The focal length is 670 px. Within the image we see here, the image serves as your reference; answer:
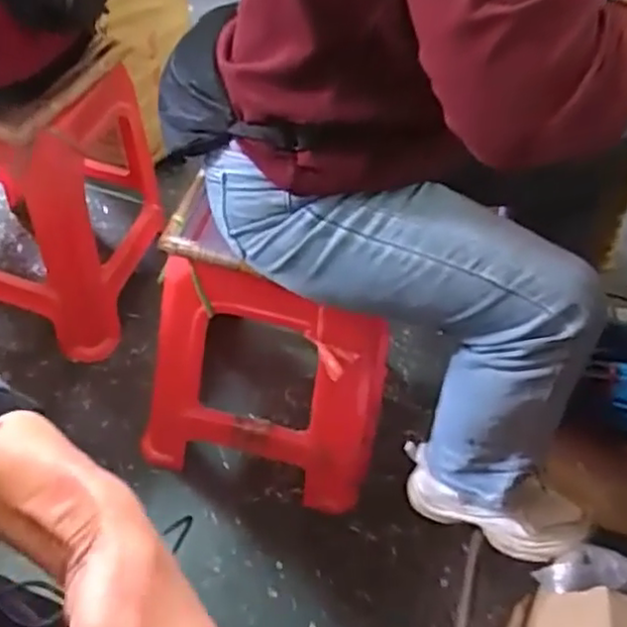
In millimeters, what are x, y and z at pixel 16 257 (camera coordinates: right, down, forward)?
(-675, -127, 1465)

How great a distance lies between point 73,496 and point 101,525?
28 mm

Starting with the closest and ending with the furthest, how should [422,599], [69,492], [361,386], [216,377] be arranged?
[69,492]
[361,386]
[422,599]
[216,377]

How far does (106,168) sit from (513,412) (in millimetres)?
1063

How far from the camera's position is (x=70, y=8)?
89.2 centimetres

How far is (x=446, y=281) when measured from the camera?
2.316 feet

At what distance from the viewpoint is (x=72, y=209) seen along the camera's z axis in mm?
1171

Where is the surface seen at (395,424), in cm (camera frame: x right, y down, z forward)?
(15.8, 22.3, 135.7)

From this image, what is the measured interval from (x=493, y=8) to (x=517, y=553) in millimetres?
746

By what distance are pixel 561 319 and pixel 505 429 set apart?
16.7cm

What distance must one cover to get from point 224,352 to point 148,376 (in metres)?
0.181

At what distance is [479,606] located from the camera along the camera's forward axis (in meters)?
0.940

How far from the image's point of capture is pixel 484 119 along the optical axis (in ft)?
1.576

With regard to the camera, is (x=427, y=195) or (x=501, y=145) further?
(x=427, y=195)

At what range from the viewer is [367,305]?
0.771 meters

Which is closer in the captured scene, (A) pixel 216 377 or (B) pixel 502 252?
(B) pixel 502 252

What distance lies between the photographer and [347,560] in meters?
1.128

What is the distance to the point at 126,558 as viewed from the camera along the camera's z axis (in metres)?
0.246

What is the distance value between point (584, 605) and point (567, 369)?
1.049ft

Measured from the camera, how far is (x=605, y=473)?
1328 mm

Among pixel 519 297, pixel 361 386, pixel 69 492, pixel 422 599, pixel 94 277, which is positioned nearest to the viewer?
pixel 69 492

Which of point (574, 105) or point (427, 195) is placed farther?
point (427, 195)

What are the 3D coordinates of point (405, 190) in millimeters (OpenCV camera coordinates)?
(94, -128, 729)
